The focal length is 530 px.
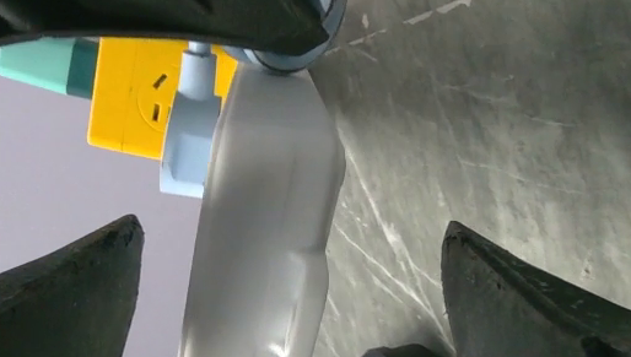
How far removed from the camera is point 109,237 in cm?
12.3

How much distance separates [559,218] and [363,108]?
143 mm

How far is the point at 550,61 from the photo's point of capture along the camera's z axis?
0.579 ft

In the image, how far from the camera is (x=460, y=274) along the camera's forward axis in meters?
0.129

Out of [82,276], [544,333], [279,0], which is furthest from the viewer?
[279,0]

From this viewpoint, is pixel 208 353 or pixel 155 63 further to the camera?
pixel 155 63

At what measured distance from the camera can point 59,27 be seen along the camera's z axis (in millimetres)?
146

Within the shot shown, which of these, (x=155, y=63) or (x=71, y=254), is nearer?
(x=71, y=254)

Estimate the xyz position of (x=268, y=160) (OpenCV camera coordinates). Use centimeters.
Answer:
(-1.0, -0.4, 11.0)

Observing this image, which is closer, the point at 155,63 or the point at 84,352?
the point at 84,352

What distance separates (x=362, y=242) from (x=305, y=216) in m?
0.237

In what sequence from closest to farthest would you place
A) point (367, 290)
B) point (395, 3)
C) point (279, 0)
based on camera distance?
point (279, 0)
point (395, 3)
point (367, 290)

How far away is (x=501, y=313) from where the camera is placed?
0.336ft

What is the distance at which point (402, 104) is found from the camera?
26.8 cm

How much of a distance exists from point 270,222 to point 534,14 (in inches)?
4.93

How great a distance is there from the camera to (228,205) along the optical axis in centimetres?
11.2

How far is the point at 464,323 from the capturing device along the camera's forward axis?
12.5 centimetres

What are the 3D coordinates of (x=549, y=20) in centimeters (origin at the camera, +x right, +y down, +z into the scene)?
(7.8, -5.3, 17.4)

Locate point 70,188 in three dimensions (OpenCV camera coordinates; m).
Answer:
(-0.301, 0.012, 0.648)

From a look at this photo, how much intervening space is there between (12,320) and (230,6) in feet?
0.340

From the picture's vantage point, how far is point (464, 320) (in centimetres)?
12.5

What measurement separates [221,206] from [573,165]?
4.94 inches

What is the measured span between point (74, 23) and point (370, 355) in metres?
0.220
